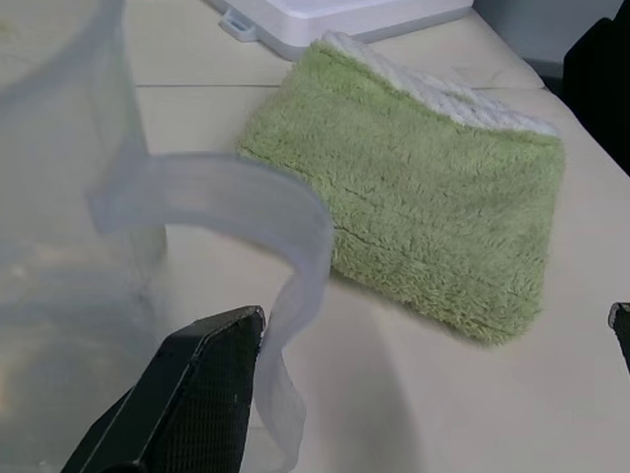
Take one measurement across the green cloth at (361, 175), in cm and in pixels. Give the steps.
True size ≈ 13.0 cm
Endpoints: (246, 129), (545, 250)
Size in pixels = sqrt((545 - 246)^2 + (250 - 129)^2) = 323 px
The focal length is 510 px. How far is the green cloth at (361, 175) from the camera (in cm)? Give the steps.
Distance = focal length * true size / size in pixels = 510 * 13.0 / 323 = 20.5 cm
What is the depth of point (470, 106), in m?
0.256
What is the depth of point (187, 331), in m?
0.078
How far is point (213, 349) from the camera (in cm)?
7.5
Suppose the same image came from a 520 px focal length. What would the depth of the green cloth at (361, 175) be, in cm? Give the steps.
Distance = focal length * true size / size in pixels = 520 * 13.0 / 323 = 20.9 cm
